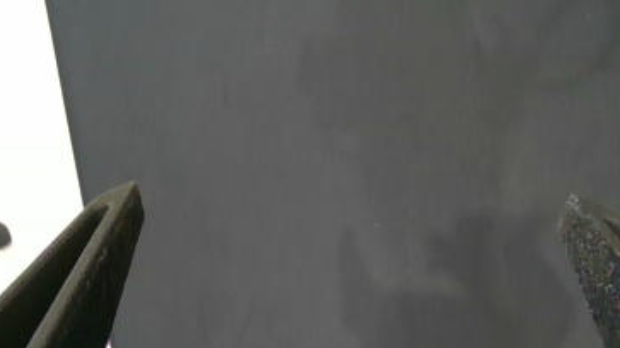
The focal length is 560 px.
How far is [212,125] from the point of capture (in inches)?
14.38

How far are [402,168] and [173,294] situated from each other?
0.18 metres

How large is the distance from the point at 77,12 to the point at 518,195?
317 millimetres

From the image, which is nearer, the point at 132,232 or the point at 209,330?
the point at 132,232

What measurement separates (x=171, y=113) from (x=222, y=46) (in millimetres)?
56

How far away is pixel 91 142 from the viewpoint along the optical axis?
0.39 m

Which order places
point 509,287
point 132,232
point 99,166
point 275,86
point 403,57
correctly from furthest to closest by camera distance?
1. point 99,166
2. point 275,86
3. point 403,57
4. point 509,287
5. point 132,232

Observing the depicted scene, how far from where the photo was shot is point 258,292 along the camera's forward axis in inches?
13.95

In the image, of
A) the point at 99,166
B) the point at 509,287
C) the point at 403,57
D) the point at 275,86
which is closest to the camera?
the point at 509,287

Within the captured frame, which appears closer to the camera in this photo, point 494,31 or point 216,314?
point 494,31

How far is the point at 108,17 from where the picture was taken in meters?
0.39

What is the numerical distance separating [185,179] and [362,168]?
0.12 meters

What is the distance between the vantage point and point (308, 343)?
344mm

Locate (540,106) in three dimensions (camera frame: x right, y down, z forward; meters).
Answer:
(0.126, -0.036, 0.309)

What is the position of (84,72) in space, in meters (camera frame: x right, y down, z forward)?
(-0.158, -0.071, 0.394)

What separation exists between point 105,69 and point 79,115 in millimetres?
38

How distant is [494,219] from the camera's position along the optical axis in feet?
1.03

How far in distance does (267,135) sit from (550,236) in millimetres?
178

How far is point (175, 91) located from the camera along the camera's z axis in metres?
0.37

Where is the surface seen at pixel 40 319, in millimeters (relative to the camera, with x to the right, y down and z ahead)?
(-44, 24, 87)

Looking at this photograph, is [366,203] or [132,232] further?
[366,203]

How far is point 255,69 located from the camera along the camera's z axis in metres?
0.36

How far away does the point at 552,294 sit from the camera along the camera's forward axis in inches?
11.97
